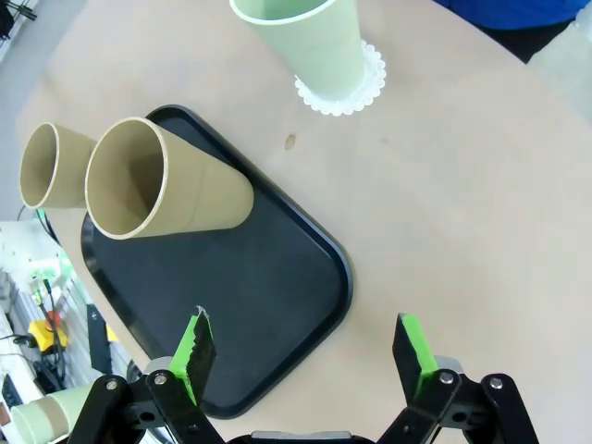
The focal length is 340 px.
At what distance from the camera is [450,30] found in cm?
29.0

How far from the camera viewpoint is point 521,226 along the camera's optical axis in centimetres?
27.0

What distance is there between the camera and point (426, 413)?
0.078m

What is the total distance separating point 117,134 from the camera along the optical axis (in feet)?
0.702

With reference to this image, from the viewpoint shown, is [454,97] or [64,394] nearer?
[454,97]

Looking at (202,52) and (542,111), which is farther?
(202,52)

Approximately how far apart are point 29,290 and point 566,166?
977 mm

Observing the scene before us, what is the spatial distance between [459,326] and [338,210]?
0.535 ft

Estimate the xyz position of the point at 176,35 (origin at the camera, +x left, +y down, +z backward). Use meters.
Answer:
(0.174, -0.272, -0.391)

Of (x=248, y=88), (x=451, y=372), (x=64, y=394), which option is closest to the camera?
(x=451, y=372)

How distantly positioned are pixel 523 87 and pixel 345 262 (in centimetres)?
25.7

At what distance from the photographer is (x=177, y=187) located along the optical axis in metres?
0.205

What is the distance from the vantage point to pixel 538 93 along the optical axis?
261 mm

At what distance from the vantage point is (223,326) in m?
0.352

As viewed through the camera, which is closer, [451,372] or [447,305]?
[451,372]

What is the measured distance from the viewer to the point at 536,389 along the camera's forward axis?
0.841ft

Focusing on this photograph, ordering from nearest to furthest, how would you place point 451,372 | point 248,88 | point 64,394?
point 451,372 < point 248,88 < point 64,394

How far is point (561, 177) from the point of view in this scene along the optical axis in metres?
0.255

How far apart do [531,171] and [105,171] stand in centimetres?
37.6

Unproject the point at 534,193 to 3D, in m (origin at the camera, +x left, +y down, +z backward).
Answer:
(-0.223, -0.035, -0.266)

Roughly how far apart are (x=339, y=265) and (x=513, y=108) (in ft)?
0.778

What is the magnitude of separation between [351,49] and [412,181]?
0.438ft

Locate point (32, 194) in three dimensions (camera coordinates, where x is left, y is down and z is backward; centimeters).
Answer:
(27.1, -3.6, -26.2)
